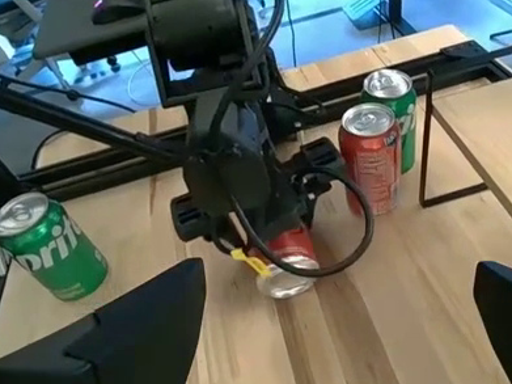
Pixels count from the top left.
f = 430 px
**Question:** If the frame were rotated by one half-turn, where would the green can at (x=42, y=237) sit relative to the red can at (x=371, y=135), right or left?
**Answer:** right

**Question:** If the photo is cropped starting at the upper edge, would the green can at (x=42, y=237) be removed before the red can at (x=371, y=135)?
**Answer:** no

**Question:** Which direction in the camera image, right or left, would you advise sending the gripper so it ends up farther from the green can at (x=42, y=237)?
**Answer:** right

